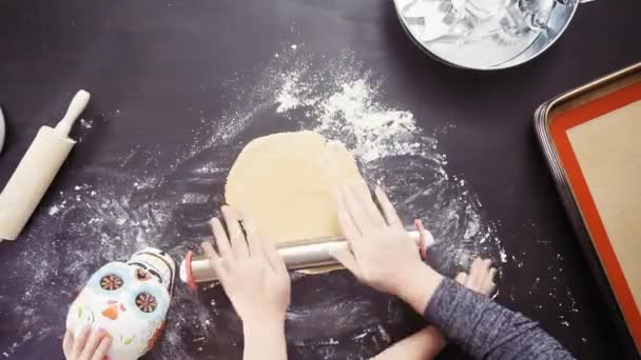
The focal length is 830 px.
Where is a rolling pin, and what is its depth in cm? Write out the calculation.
Location: (295, 256)
Edges: (179, 273), (430, 235)
Size in pixels = √((430 - 179)² + (273 - 235)²) = 254 px
Physical size ≈ 37.7 cm
Depth = focal length · physical size / size in pixels = 830 · 37.7 / 254 = 123.2 cm
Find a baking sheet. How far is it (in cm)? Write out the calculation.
Location: (602, 178)
Edges: (587, 85), (638, 351)
Size in pixels = √((638 - 587)² + (351 - 85)²) = 271 px
Physical size ≈ 43.0 cm
Depth = focal length · physical size / size in pixels = 830 · 43.0 / 271 = 131.7 cm
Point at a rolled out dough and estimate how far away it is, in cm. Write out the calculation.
Location: (292, 184)
Edges: (225, 192), (362, 177)
Size in pixels = √((362 - 225)² + (192 - 177)²) = 138 px
Physical size ≈ 21.5 cm
Depth = focal length · physical size / size in pixels = 830 · 21.5 / 138 = 129.3 cm
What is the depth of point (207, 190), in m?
1.309
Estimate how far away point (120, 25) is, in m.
1.332
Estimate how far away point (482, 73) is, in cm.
134.8
